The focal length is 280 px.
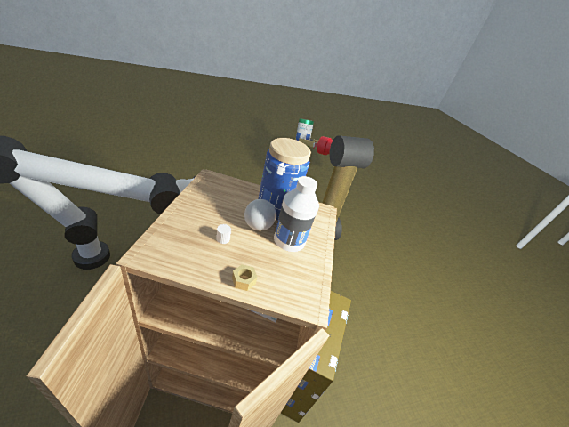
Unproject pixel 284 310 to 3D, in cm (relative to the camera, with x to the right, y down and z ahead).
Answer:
(0.1, 13.9, 39.6)

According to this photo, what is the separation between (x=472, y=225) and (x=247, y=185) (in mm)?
1547

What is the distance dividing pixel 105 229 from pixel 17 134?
851mm

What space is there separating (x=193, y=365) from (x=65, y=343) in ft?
1.129

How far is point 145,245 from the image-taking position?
43.1 cm

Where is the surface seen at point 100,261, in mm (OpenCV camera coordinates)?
(-596, 157, 902)

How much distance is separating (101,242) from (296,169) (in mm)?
818

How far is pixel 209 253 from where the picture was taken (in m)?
0.445

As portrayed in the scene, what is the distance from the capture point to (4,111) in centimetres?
149.3

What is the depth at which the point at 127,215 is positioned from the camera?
1.110 meters

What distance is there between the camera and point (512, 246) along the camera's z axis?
1.529 m

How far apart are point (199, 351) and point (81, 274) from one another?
535 millimetres

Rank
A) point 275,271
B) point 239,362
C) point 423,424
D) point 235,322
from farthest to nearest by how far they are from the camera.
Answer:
point 423,424
point 239,362
point 235,322
point 275,271

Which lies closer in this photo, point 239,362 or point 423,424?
point 239,362

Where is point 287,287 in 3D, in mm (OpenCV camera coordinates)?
(5, 114, 427)

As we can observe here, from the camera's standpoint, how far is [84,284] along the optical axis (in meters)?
0.857

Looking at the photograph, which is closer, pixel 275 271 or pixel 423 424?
pixel 275 271

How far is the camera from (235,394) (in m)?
0.706

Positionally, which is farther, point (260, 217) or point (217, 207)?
point (217, 207)

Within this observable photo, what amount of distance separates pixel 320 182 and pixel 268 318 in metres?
1.168

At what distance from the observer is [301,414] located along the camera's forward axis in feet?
2.172

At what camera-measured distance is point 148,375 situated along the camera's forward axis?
64.1 cm

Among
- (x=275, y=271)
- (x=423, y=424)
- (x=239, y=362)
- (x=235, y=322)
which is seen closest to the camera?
(x=275, y=271)
